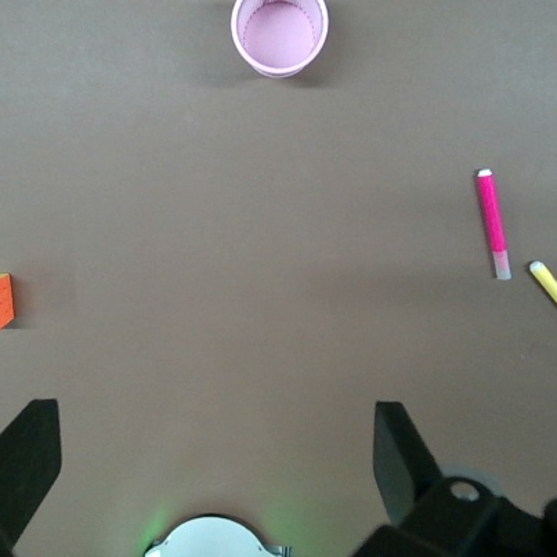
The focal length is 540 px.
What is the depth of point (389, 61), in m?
0.592
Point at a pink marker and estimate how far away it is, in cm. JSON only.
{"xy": [485, 176], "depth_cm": 60.2}
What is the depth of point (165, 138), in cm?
62.1
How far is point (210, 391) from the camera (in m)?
0.683
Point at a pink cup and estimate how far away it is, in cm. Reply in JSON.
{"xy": [279, 14], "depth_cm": 58.3}
